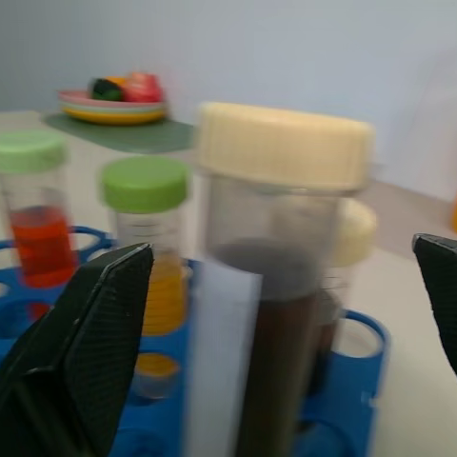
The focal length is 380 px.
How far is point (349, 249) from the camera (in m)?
0.109
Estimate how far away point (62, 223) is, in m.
0.184
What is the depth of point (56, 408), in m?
0.058
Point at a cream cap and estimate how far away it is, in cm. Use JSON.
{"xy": [252, 143], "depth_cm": 7.3}
